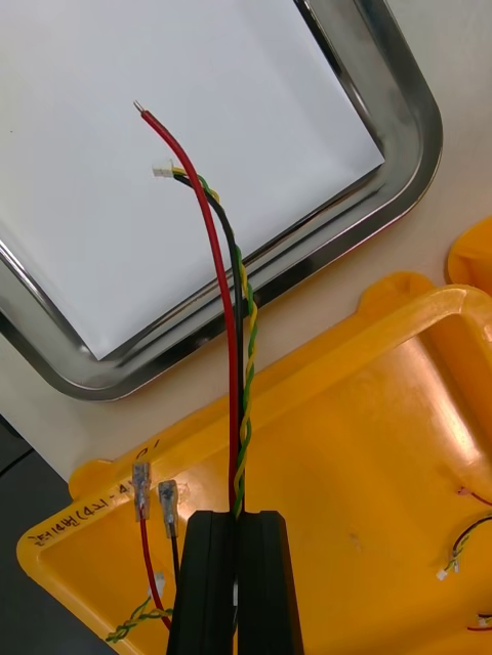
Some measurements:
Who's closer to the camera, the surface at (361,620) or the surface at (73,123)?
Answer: The surface at (73,123).
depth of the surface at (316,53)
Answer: 208 mm from the camera.
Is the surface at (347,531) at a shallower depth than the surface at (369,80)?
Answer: No
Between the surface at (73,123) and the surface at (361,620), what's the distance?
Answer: It comes to 433 mm.
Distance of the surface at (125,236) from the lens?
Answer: Maybe 241 mm.
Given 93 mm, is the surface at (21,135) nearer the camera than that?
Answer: No
